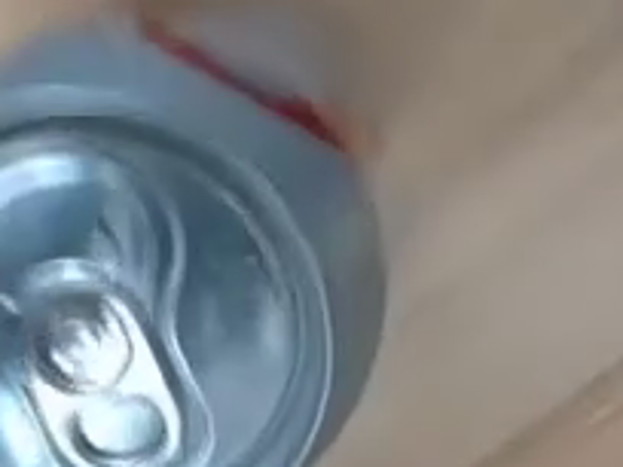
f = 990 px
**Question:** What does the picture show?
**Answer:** A blurry close-up from above of a silver drink can with a pull tab and a bit of red on its side, against a beige-brown background.

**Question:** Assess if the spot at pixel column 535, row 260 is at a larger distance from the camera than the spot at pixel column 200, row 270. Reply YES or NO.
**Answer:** YES

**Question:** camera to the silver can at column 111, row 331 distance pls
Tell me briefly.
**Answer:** About 0.140 metres.

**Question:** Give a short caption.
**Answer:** Top of a silver drink can

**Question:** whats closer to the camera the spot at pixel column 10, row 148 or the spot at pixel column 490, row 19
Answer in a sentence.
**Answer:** The spot at pixel column 10, row 148 is in front.

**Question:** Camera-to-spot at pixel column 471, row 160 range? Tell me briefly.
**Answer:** Maybe 0.224 metres.

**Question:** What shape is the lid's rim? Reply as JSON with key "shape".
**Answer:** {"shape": "round"}

